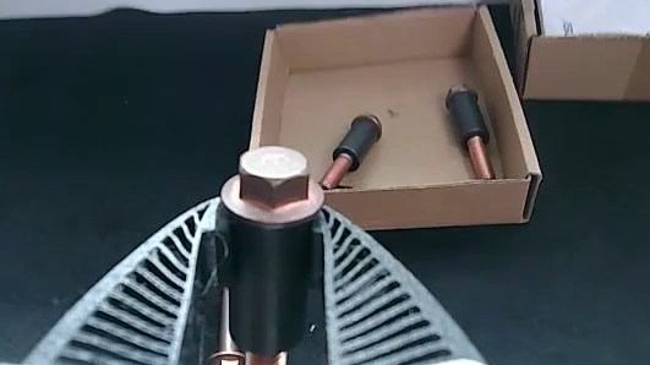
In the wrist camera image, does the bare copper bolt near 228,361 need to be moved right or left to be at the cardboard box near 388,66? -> right
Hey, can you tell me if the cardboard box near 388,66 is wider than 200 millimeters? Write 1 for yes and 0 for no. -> 0
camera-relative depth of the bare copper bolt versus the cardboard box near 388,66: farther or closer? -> closer
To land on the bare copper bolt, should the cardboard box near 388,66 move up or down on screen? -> down
